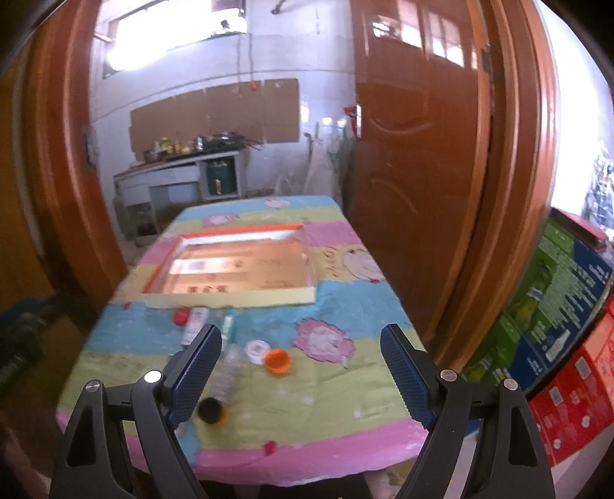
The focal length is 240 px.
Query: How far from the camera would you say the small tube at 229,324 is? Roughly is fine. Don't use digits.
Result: thirty-two centimetres
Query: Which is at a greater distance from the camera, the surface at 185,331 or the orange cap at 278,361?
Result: the surface at 185,331
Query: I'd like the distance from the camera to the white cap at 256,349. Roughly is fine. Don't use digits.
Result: twenty-eight centimetres
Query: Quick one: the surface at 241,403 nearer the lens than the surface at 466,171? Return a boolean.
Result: true
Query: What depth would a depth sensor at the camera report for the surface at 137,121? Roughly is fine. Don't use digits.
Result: one hundred seventy centimetres
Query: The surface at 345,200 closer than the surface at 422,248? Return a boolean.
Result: false
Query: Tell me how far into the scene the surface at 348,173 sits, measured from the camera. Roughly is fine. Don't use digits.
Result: one hundred seventy-three centimetres
